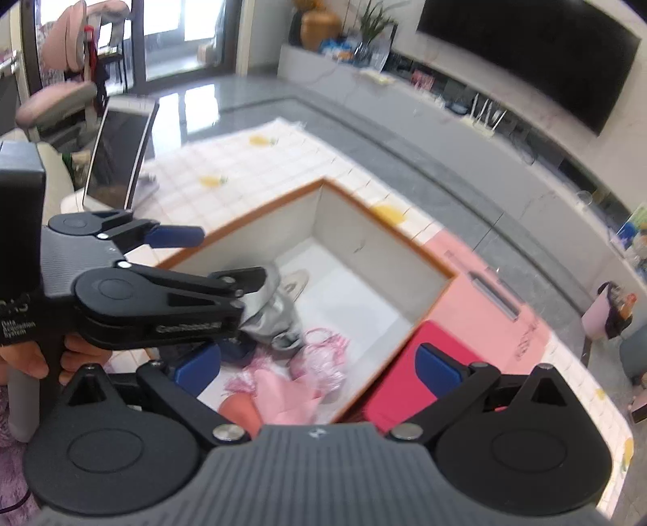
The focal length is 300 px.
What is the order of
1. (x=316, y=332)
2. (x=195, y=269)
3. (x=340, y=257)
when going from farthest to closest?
(x=340, y=257)
(x=316, y=332)
(x=195, y=269)

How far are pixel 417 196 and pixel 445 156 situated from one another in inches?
16.52

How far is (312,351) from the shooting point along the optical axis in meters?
0.311

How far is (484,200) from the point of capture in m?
1.382

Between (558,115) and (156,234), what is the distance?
1764 mm

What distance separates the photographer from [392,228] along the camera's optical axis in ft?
1.105

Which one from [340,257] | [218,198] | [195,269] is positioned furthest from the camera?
[218,198]

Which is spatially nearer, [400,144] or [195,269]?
[195,269]

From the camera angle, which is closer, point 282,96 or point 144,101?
point 144,101

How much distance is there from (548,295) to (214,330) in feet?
4.590

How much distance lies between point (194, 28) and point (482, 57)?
2.112m

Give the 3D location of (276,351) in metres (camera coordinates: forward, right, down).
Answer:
(0.316, -0.047, 0.085)

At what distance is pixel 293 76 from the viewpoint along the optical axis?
1911 mm

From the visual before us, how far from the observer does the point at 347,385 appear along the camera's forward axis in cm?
32.2

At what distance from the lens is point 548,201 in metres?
1.133

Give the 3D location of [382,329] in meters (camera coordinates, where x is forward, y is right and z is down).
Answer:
(0.373, 0.078, 0.072)

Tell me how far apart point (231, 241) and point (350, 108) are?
1.774 metres

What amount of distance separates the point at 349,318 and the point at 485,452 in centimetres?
32.6

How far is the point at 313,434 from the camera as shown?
0.201 feet

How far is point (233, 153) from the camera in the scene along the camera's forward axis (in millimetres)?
560

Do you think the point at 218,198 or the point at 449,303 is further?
the point at 218,198

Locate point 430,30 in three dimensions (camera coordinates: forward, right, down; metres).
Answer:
(1.204, 0.615, -1.343)

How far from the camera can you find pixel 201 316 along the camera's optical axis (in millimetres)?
130
